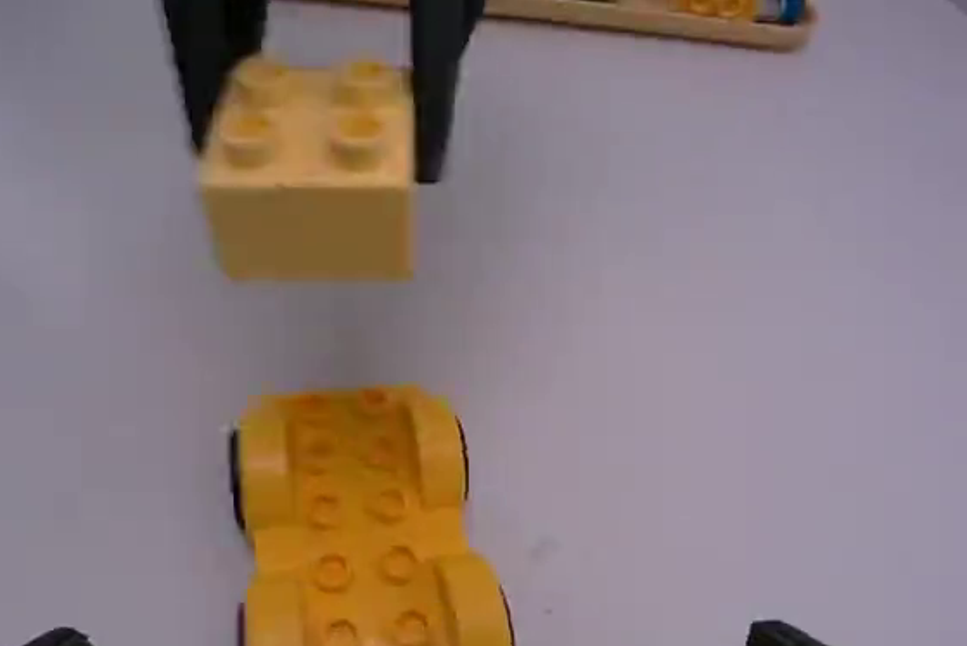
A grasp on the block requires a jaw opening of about 3.2 cm.
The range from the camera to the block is 10.4 cm.
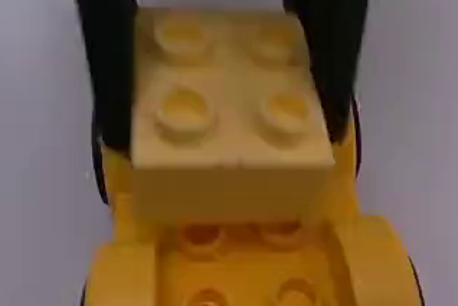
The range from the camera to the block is 9.3 cm.
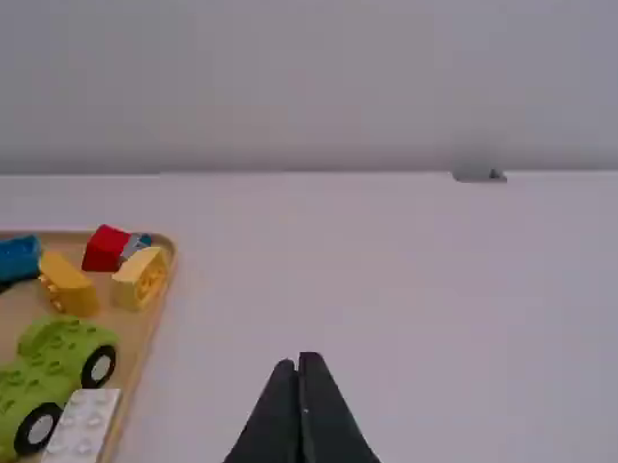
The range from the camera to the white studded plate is 25.9 cm.
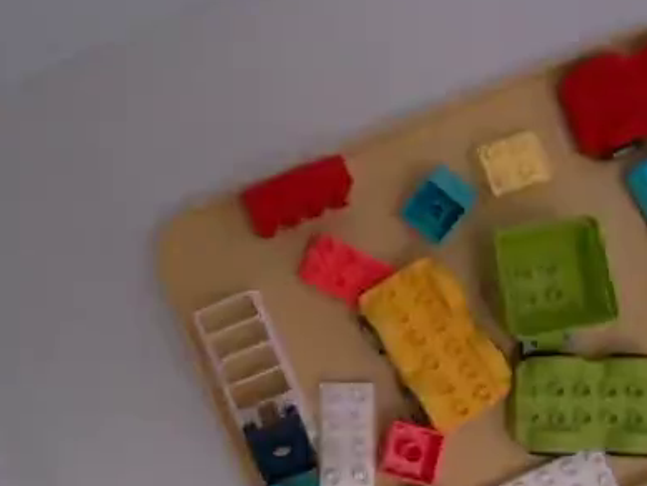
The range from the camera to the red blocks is 39.6 cm.
